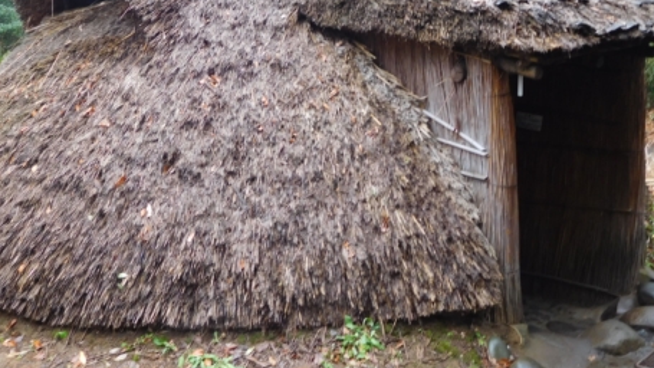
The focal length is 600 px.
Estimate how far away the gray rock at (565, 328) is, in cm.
522.3
